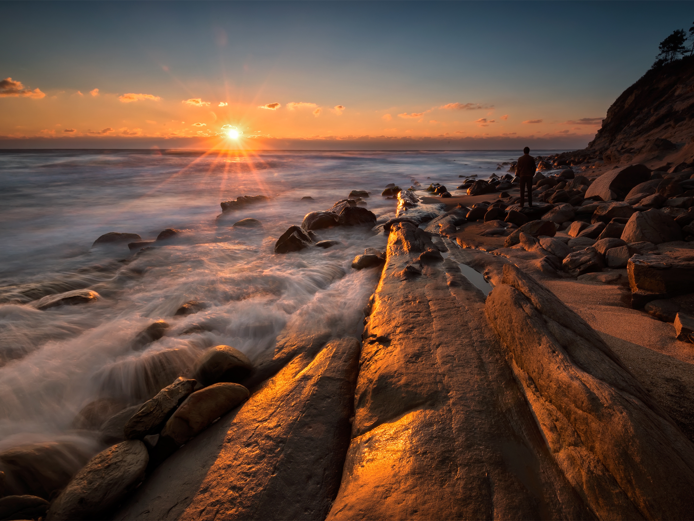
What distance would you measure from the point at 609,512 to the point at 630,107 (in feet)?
136

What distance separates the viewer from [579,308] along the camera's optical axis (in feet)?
11.3

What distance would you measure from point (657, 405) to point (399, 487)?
1624mm

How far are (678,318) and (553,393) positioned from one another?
7.36 feet

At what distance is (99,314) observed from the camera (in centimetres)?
493

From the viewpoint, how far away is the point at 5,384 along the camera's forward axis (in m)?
3.48

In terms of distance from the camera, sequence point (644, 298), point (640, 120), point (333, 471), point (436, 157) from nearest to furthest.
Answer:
point (333, 471) < point (644, 298) < point (640, 120) < point (436, 157)

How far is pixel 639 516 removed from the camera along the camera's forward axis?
1.24m

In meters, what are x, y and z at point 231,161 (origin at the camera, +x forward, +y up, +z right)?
(47.63, 15.15, -17.52)

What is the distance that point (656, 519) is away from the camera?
1188 mm

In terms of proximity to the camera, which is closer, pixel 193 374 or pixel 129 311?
pixel 193 374

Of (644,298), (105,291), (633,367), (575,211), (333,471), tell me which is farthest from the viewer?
(575,211)

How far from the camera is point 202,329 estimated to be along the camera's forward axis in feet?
13.9

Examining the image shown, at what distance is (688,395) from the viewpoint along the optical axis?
2143mm

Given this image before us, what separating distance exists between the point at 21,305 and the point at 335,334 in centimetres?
539

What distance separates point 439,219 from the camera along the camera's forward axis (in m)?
8.84

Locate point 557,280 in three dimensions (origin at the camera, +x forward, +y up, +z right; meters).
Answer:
(4.26, -0.29, 3.05)

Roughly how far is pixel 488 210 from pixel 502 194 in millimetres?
4716

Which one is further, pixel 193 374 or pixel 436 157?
pixel 436 157

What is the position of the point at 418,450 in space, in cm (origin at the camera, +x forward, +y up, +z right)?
(176, -111, 42)

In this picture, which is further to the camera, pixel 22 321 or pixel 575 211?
pixel 575 211

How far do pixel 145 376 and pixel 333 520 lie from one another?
280cm

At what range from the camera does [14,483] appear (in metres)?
2.31
